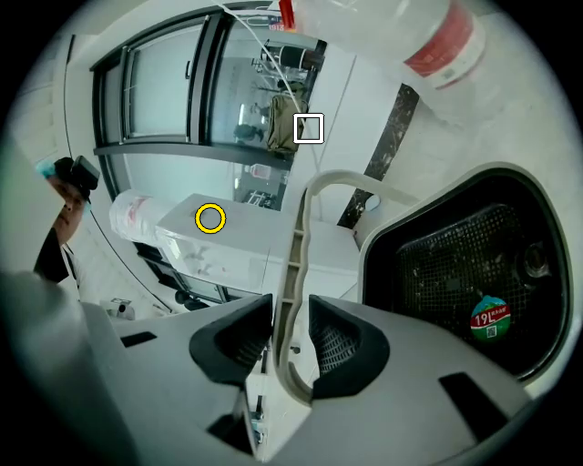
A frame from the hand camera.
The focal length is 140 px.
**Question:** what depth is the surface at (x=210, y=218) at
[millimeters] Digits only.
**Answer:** 497

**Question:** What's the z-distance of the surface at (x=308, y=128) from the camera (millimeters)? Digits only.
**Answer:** 445

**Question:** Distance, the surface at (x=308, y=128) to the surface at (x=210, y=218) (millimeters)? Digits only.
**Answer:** 514

